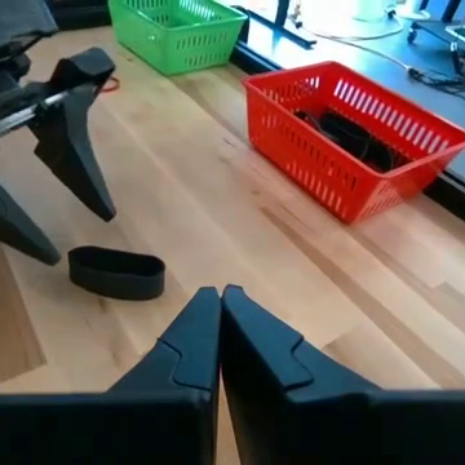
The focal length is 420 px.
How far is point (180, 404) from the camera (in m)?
0.034
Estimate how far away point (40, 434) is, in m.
0.034
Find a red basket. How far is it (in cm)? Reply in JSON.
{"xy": [354, 191], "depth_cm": 28.9}
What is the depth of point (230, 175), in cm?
34.9
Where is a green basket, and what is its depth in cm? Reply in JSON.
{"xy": [180, 32], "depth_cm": 43.4}
